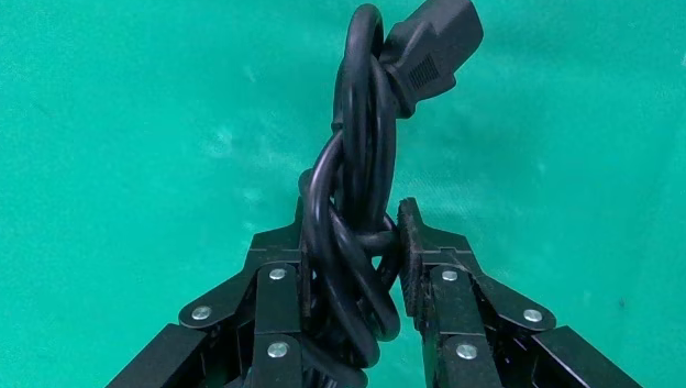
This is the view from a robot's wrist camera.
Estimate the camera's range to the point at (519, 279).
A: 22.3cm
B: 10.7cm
A
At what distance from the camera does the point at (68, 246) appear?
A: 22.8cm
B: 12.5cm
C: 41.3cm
A
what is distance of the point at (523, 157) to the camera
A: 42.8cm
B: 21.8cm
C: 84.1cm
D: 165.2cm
B
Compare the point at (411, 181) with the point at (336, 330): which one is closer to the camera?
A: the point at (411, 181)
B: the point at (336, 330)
B
